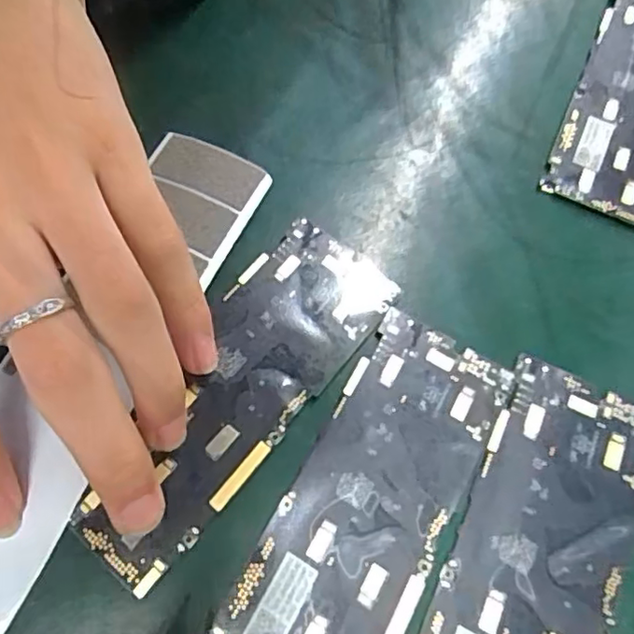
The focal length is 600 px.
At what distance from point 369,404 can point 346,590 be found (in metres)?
0.053

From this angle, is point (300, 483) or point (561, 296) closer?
point (300, 483)

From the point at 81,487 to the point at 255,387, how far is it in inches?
2.35

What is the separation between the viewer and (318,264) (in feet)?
0.691

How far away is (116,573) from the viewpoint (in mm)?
167

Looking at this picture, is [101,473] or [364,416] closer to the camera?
[101,473]

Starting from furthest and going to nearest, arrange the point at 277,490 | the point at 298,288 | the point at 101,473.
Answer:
the point at 298,288 > the point at 277,490 > the point at 101,473

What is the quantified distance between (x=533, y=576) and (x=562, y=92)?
0.186 meters

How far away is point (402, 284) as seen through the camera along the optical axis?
8.41 inches

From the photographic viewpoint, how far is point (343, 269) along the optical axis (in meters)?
0.211

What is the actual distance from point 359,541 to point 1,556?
102 mm

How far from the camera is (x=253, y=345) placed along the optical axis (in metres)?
0.198

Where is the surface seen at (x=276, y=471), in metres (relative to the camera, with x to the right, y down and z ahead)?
(-0.013, 0.046, 0.185)

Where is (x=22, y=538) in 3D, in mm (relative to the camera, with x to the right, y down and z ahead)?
(-84, 63, 167)

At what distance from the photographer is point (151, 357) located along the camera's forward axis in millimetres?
160

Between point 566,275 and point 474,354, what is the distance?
0.049m

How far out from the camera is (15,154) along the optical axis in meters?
0.145

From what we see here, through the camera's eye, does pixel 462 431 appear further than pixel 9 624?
Yes

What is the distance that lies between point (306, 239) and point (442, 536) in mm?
103

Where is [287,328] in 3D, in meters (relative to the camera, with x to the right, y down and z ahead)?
(-0.011, 0.004, 0.201)

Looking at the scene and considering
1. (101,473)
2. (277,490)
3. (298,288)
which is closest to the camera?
(101,473)

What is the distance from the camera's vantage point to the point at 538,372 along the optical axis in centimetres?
20.7

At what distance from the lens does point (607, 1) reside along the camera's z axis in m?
0.282
